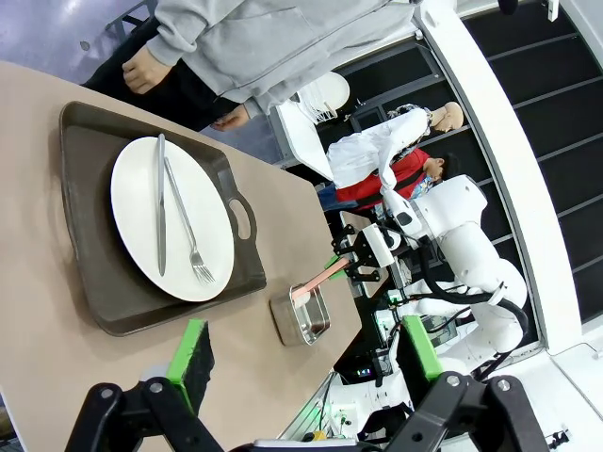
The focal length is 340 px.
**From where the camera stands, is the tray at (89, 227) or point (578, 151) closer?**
tray at (89, 227)

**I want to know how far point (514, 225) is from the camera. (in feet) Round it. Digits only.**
12

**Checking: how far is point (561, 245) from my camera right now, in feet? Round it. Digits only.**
11

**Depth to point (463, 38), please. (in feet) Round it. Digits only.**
12

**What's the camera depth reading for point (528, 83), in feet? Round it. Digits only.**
11

